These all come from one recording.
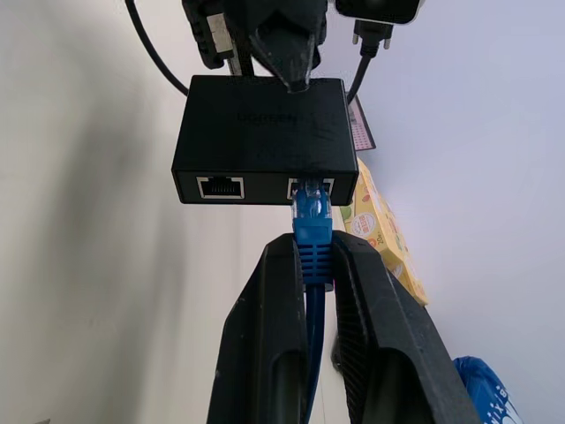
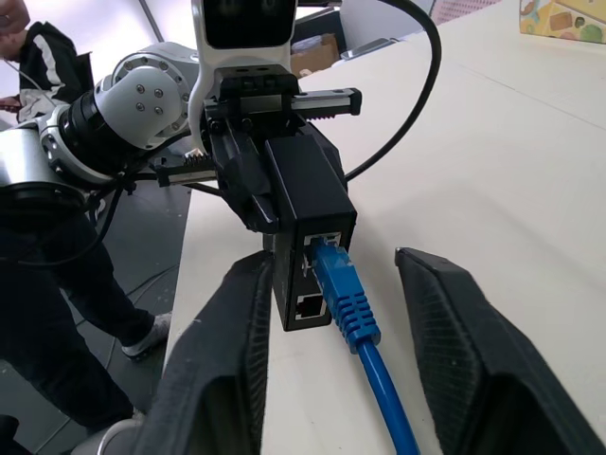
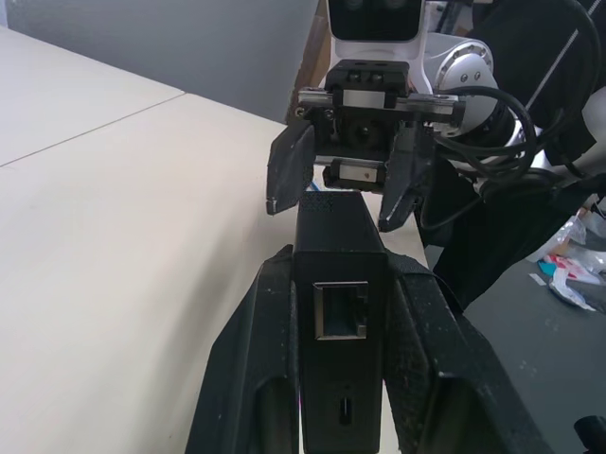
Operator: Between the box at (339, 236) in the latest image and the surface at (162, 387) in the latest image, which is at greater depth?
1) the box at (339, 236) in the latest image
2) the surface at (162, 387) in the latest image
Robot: 2
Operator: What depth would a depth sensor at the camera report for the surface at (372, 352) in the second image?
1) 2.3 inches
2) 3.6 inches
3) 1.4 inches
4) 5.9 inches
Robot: 2
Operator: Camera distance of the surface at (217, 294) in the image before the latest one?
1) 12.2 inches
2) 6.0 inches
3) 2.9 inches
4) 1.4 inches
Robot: 3
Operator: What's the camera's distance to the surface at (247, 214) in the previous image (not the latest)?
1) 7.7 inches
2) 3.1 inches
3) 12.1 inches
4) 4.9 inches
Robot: 4
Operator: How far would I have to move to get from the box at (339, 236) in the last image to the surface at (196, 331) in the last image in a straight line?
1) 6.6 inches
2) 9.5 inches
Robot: 1
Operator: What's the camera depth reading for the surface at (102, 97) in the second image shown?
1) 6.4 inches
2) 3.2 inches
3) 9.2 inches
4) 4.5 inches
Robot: 3
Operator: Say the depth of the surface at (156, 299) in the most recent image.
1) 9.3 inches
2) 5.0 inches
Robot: 1
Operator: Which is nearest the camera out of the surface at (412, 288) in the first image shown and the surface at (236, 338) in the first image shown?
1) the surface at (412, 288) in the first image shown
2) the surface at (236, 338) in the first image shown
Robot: 2
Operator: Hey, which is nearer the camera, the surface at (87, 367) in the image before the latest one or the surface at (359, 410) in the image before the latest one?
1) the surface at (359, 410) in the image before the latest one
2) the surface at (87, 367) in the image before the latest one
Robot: 1
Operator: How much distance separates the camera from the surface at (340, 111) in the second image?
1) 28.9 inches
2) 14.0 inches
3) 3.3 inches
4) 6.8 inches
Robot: 4
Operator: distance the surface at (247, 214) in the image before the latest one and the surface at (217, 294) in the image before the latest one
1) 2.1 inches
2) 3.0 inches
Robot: 1
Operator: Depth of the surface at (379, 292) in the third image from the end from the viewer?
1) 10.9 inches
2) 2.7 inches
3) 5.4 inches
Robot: 2
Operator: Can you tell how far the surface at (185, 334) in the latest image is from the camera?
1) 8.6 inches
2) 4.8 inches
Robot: 1
